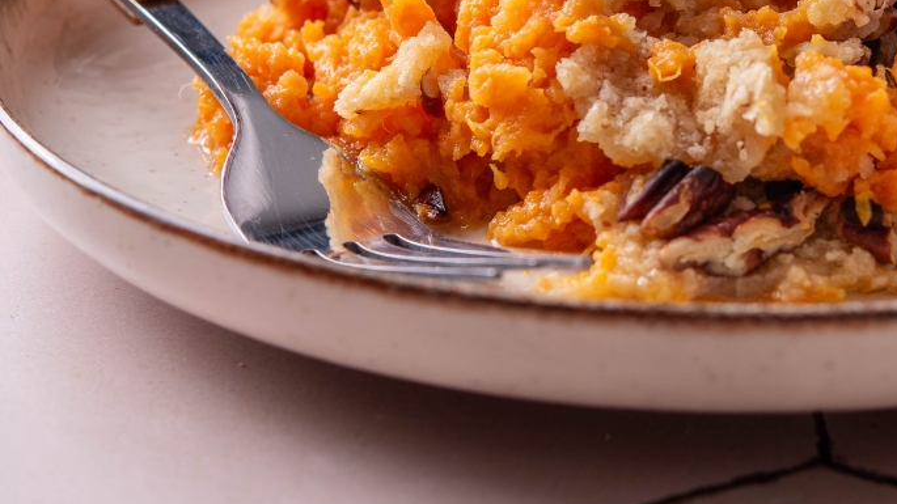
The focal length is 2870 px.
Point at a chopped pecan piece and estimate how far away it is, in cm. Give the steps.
Location: (748, 233)
Endpoints: (661, 263), (825, 202)
Size in the image = √((825 - 661)² + (263 - 202)²) = 175 px
Real size ≈ 2.4 cm
Distance = focal length · real size / size in the image = 2870 · 2.4 / 175 = 39.4 cm
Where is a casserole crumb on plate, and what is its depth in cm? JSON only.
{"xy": [731, 37], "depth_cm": 41.3}
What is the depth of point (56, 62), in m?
0.443
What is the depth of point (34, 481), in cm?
39.6
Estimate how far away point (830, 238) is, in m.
0.403
